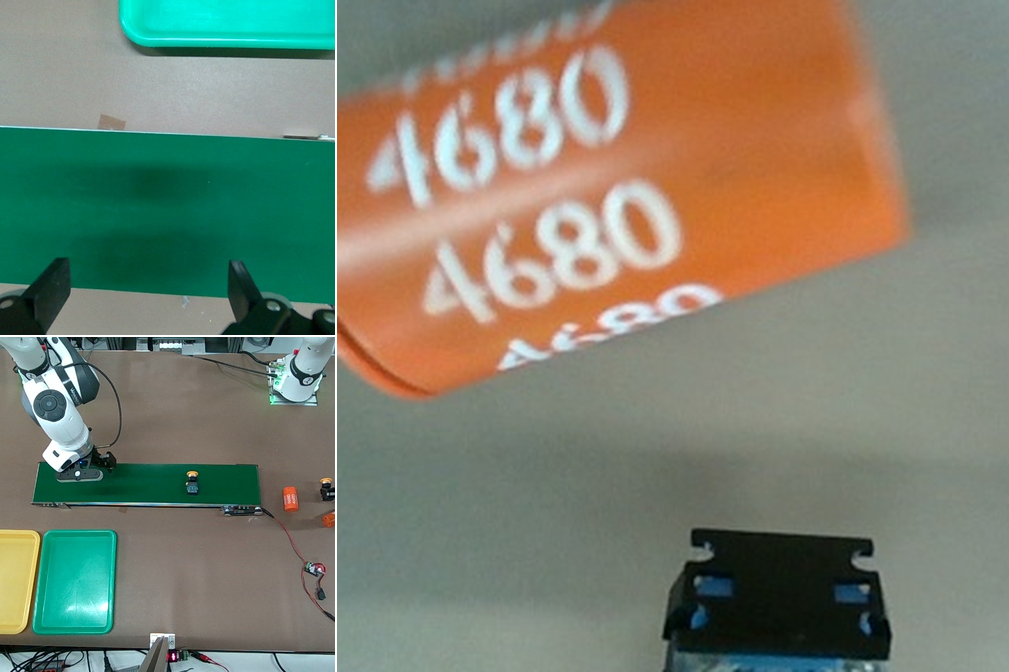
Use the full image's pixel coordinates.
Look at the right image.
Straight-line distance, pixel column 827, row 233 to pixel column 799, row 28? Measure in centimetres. roughly 2.6 centimetres
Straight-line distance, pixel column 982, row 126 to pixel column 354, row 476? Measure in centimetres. roughly 14.1 centimetres
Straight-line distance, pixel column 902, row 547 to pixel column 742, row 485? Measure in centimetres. roughly 4.0 centimetres
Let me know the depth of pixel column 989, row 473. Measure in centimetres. Looks like 18.2 centimetres.
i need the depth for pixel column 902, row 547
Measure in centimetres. Close to 19.3 centimetres.
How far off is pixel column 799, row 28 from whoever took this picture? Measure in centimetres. It's roughly 11.1 centimetres from the lens.
